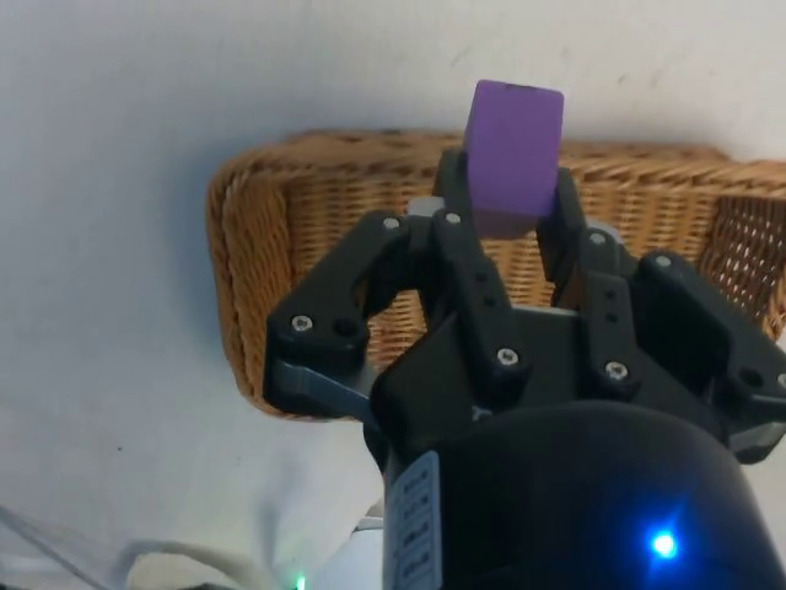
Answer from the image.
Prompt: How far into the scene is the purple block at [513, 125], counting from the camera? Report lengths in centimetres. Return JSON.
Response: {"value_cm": 21.3}

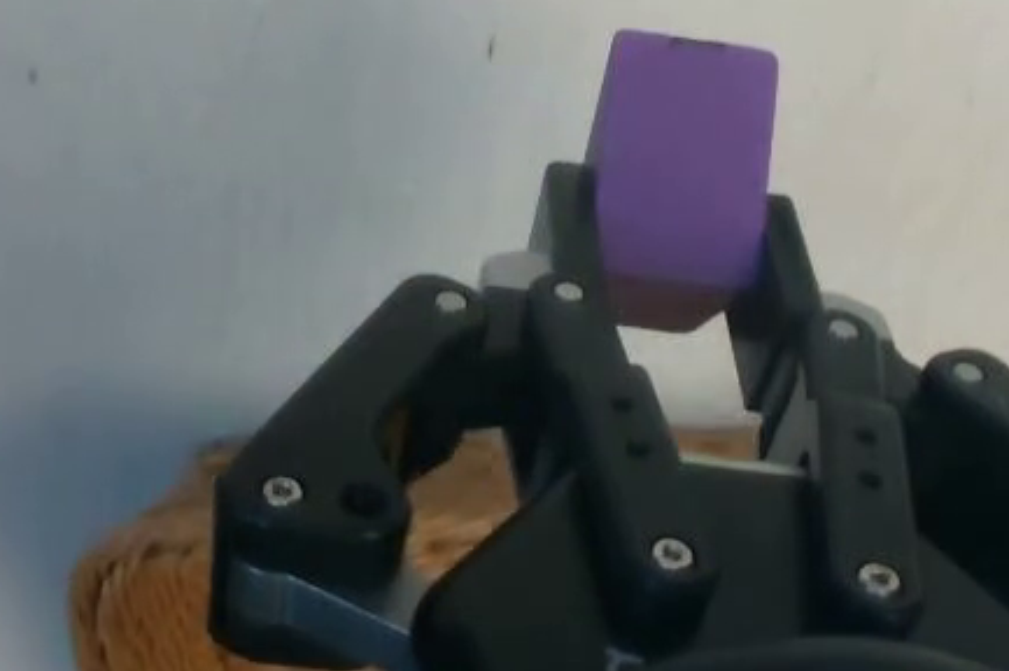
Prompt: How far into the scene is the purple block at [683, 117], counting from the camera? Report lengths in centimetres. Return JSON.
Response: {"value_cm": 21.3}

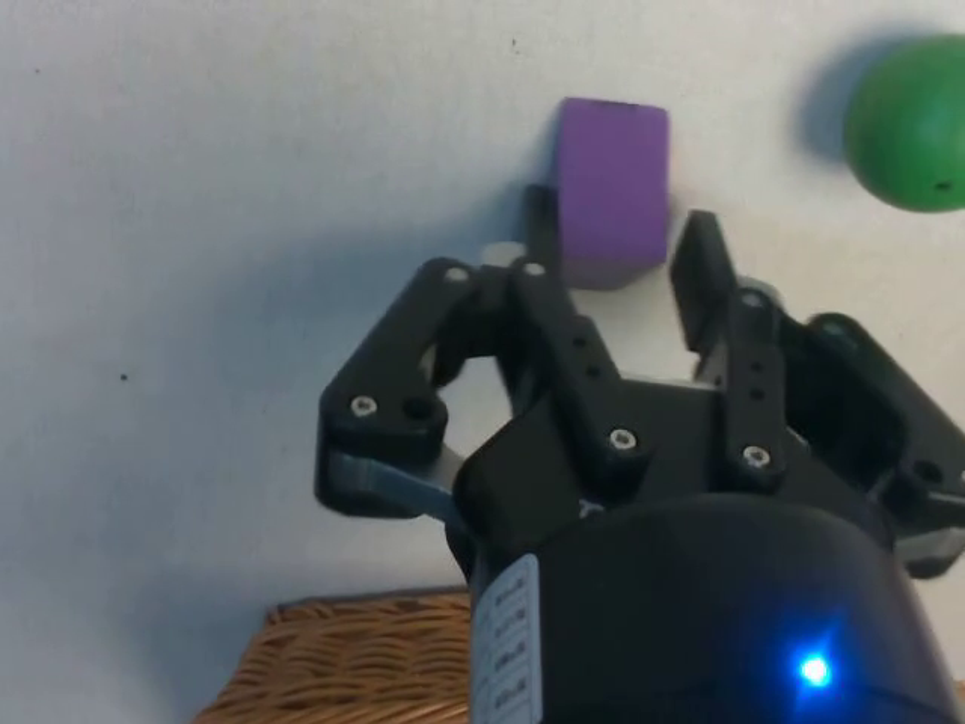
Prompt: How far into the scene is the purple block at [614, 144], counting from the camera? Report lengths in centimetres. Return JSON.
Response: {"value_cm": 23.1}

